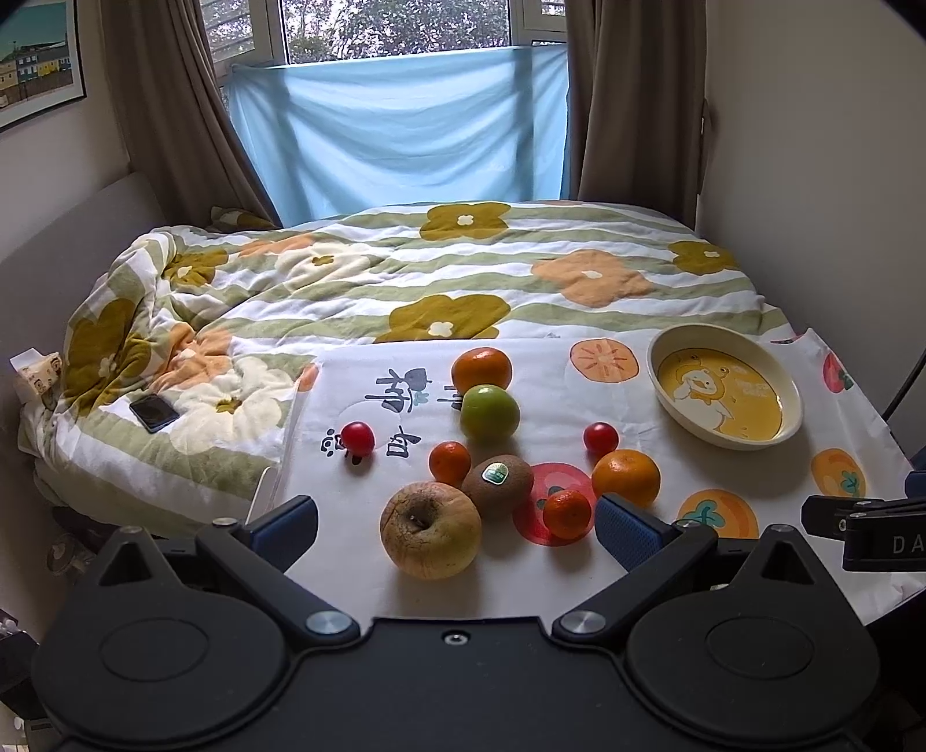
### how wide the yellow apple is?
About 73 mm.

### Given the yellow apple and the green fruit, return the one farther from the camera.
The green fruit.

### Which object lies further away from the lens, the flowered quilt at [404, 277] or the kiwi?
The flowered quilt.

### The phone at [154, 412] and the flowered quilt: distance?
About 686 mm.

